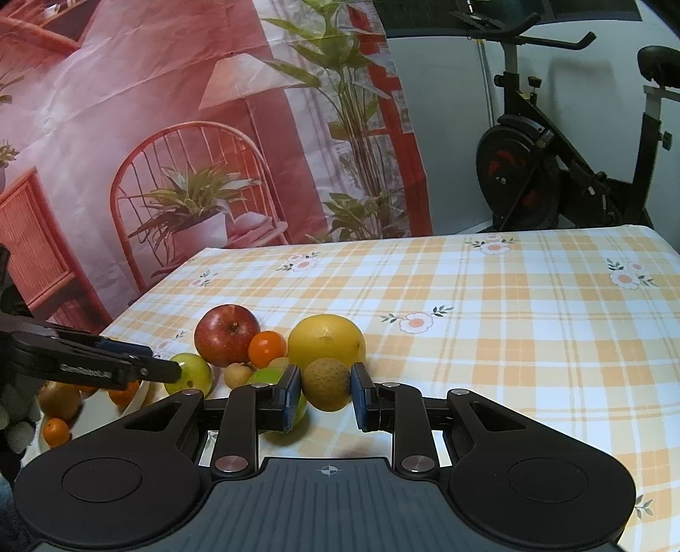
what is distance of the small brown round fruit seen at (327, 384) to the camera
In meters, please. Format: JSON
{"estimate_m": 0.130}
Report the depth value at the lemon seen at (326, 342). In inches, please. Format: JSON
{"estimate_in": 8.6}
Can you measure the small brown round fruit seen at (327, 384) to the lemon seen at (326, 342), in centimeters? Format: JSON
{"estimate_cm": 8.9}
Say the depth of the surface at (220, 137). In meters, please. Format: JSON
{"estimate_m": 0.662}
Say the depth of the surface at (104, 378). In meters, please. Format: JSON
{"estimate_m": 0.159}
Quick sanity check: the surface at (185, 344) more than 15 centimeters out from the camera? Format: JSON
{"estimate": true}
